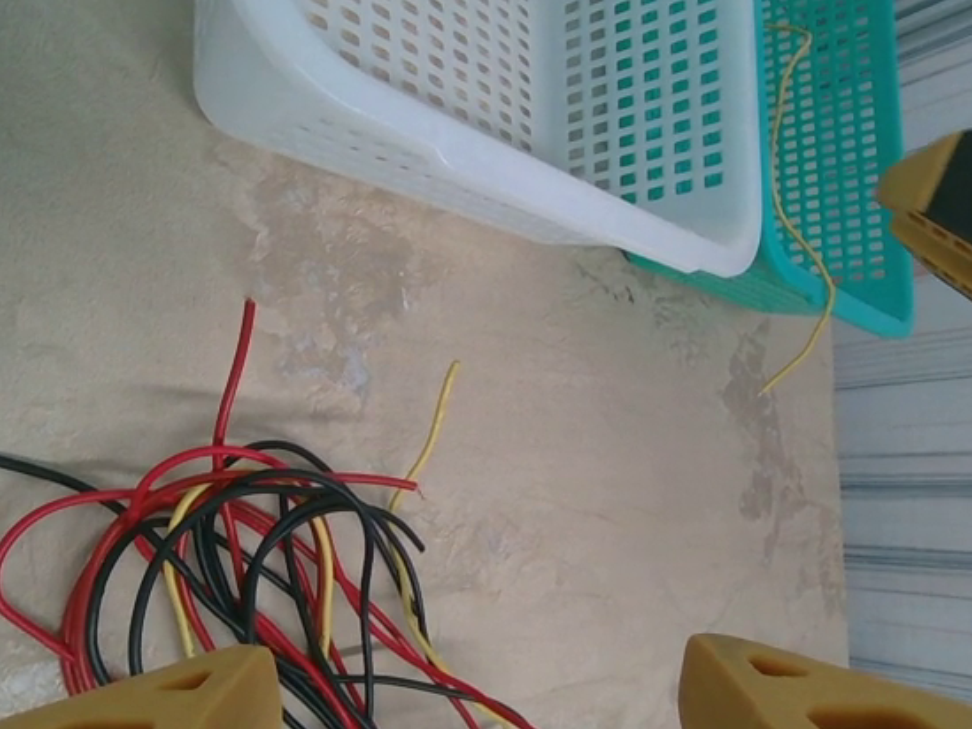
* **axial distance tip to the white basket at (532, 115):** 0.334 m
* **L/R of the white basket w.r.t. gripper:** Right
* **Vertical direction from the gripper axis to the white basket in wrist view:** Up
